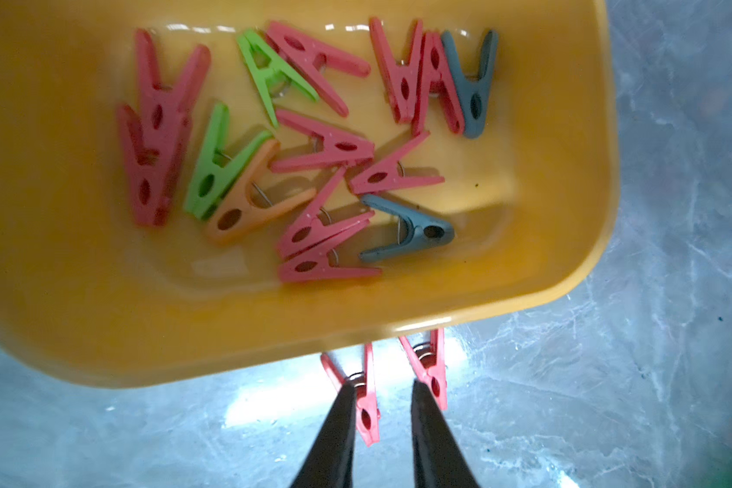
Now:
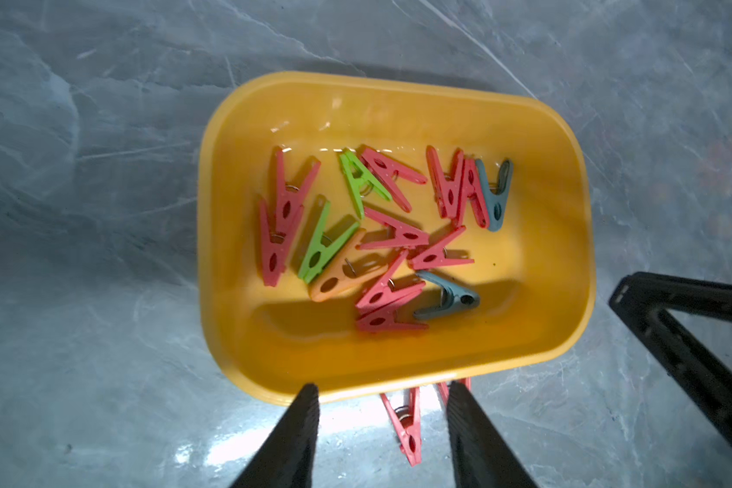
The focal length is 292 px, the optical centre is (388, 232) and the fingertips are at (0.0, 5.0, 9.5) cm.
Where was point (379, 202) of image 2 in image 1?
[302, 105]
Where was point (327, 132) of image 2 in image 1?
[212, 2]
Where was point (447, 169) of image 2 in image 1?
[400, 51]
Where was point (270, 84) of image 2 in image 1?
out of view
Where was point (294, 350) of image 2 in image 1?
[187, 307]
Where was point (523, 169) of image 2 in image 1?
[514, 43]
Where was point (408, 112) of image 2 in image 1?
out of view
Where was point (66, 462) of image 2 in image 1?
out of view
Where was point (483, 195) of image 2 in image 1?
[455, 84]
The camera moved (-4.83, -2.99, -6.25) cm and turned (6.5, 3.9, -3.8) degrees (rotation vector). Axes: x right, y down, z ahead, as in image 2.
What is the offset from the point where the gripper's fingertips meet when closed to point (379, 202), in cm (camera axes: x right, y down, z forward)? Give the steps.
Match in image 1: (302, 105)
Lens distortion: small
Without the rotation = (302, 105) rotated by (-6.5, -3.9, 3.8) degrees = (292, 135)
Shift in x = 292 - 379 = -87 px
Pixels from centre = 292 - 388 = -96 px
Depth = (focal length × move right - pixels from centre × move ahead) / shift = (292 × (-4.83) - (-96) × (-6.25)) / (-87) = (-1410.36 - 600) / (-87) = -2010.36 / (-87) = 23.1 cm
Right of the camera ≈ -0.8 cm
Down from the camera ≈ -2.2 cm
From the fingertips = (right, down, depth) - fingertips = (-0.8, -2.2, 23.1) - (0.0, 5.0, 9.5) = (-0.8, -7.2, 13.6) cm
Would closing now pinch that exact spot? no
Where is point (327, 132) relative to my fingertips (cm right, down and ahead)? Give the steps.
Match in image 1: (212, 2)
Lens distortion: small
Without the rotation = (212, 2) rotated by (-6.5, -3.9, 3.8) degrees = (214, 33)
Shift in x = 214 - 327 = -113 px
Pixels from centre = 214 - 388 = -174 px
Depth = (focal length × move right - pixels from centre × move ahead) / shift = (292 × (-4.83) - (-174) × (-6.25)) / (-113) = (-1410.36 - 1087.5) / (-113) = -2497.86 / (-113) = 22.1 cm
Right of the camera ≈ -4.7 cm
Down from the camera ≈ -7.1 cm
From the fingertips = (right, down, depth) - fingertips = (-4.7, -7.1, 22.1) - (0.0, 5.0, 9.5) = (-4.7, -12.1, 12.6) cm
Would closing now pinch that exact spot? no
